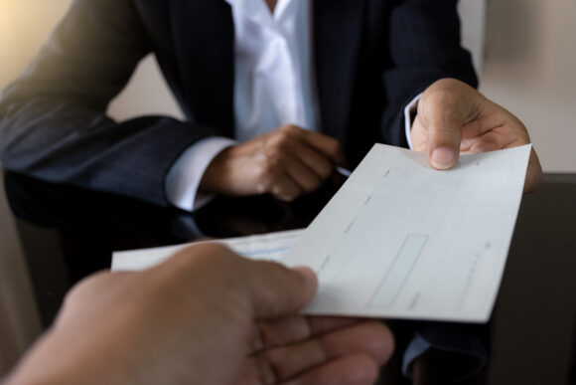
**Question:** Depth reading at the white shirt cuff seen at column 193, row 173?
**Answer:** 65.2 centimetres

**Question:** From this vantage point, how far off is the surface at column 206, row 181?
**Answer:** 66.8 centimetres

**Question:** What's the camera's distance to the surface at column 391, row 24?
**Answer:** 79.5 centimetres

